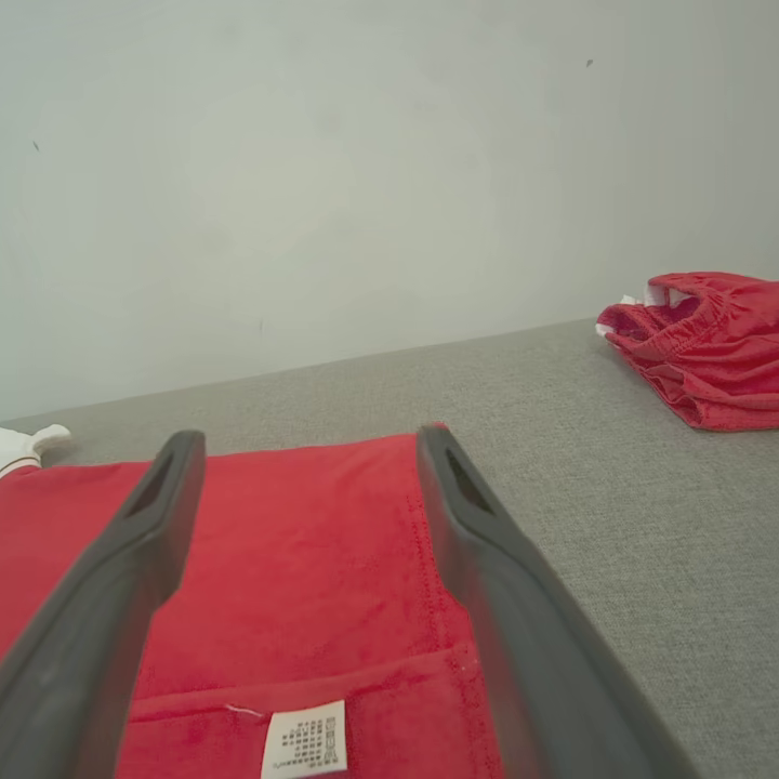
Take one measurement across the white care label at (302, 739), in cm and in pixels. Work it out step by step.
True size ≈ 2.6 cm
Opposite edges: (266, 741), (344, 738)
Size in the image = sqrt((344 - 266)^2 + (741 - 738)^2) = 78 px
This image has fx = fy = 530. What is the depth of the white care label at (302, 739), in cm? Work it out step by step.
Depth = focal length * true size / size in the image = 530 * 2.6 / 78 = 17.7 cm
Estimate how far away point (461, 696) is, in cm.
17.7
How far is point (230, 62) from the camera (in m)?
0.524
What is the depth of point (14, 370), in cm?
69.8
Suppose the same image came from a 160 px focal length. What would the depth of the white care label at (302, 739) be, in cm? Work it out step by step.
Depth = focal length * true size / size in the image = 160 * 2.6 / 78 = 5.3 cm
